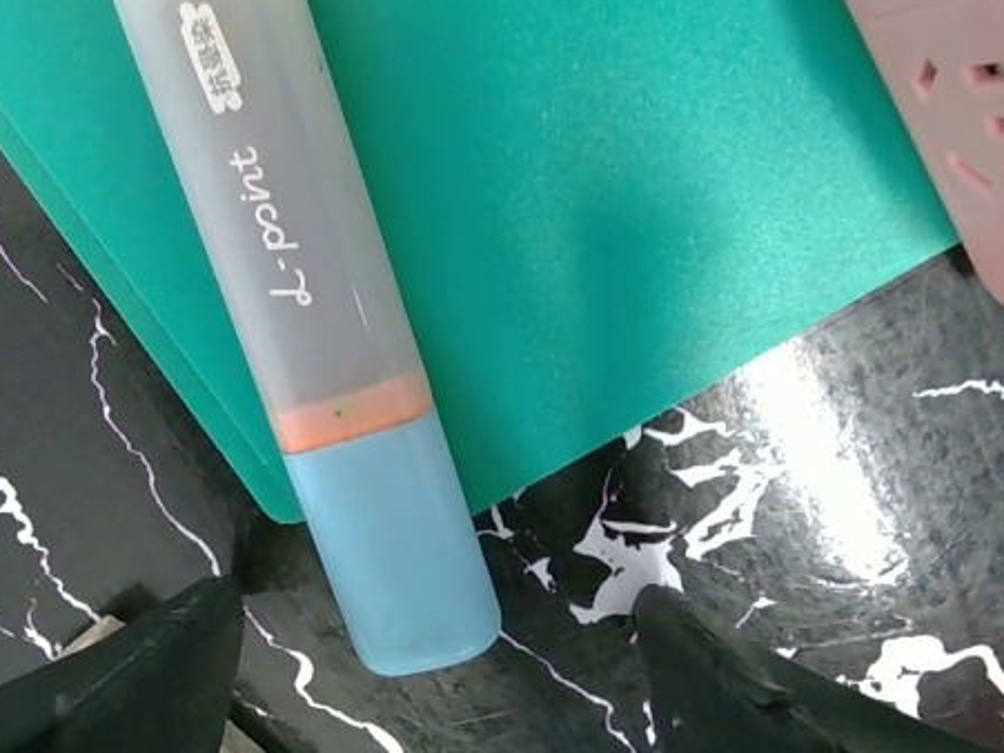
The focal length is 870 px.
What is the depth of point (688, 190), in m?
0.123
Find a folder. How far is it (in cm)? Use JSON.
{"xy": [626, 157], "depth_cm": 12.2}
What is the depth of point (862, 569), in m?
0.147
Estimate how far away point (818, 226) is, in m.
0.124
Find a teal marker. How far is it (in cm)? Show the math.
Position in the image: (315, 268)
Edges: (230, 315), (389, 256)
Size in pixels = √((389 - 230)² + (315 - 256)²) = 170 px
Real size ≈ 2.3 cm
Depth = focal length × real size / size in pixels = 870 × 2.3 / 170 = 11.8 cm
